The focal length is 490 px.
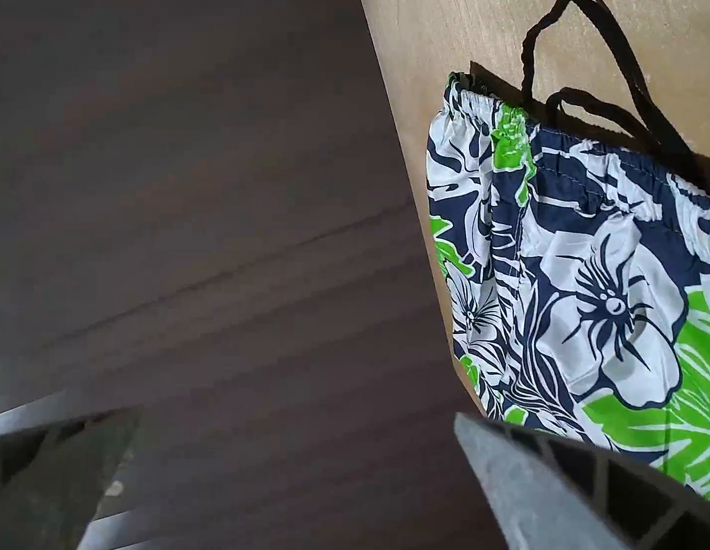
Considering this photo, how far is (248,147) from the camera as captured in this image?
1.081 metres

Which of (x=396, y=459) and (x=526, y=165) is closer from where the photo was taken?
(x=526, y=165)

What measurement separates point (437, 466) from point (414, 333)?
0.716 meters

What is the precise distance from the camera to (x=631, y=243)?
23.6 centimetres

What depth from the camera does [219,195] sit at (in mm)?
1123

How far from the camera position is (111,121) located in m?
0.972

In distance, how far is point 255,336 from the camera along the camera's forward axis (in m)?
1.363

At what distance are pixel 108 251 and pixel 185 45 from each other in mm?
532

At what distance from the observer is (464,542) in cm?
222.3

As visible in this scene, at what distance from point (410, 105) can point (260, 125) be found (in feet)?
2.049

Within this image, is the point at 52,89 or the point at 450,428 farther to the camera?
the point at 450,428

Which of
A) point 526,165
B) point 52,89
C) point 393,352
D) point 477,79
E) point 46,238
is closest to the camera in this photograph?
point 526,165

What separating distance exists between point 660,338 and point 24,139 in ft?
3.821

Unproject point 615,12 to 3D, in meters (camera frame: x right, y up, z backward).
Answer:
(0.115, 0.113, -0.200)

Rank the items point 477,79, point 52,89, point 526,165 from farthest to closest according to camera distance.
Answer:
point 52,89
point 477,79
point 526,165

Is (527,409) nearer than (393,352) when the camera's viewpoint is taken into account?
Yes

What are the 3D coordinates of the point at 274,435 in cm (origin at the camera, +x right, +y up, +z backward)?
(-26.4, -54.5, -159.3)

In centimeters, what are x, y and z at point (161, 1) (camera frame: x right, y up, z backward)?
(-37.2, 54.4, -87.6)

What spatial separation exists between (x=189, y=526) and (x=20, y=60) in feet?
5.617

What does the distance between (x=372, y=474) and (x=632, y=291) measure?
1760 millimetres

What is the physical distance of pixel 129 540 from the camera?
1753 millimetres

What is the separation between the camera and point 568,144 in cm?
26.0

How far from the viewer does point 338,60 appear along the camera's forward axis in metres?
1.027
